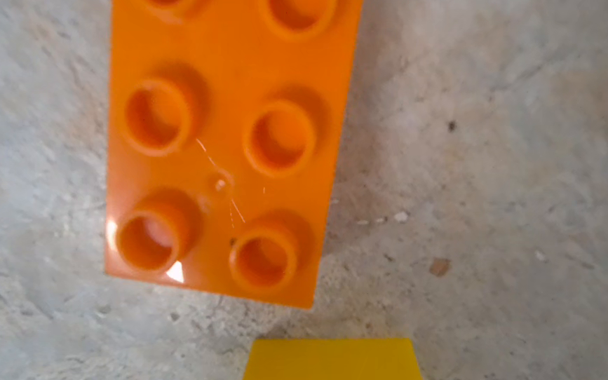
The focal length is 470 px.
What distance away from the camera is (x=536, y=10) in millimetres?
78

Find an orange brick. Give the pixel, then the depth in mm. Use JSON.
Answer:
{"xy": [231, 94], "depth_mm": 68}

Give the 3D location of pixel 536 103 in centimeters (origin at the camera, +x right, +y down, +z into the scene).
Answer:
(4.1, -1.4, 8.2)

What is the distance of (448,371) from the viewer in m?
0.094

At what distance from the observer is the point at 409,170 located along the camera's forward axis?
8.6 cm

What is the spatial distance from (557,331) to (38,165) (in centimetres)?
10.5

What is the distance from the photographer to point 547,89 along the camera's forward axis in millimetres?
81

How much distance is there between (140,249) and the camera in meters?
0.074

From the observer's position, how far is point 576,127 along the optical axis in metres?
0.082

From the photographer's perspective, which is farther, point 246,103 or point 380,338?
point 380,338

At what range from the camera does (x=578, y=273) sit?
0.088 metres

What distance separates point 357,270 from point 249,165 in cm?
3.3

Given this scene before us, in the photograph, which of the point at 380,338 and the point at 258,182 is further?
the point at 380,338

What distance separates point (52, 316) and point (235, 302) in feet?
0.122

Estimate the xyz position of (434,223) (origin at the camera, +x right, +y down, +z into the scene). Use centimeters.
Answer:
(2.5, 0.6, 8.8)

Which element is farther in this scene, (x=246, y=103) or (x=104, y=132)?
(x=104, y=132)

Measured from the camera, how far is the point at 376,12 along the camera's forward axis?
0.081 metres

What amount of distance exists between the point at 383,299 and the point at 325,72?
4.5cm
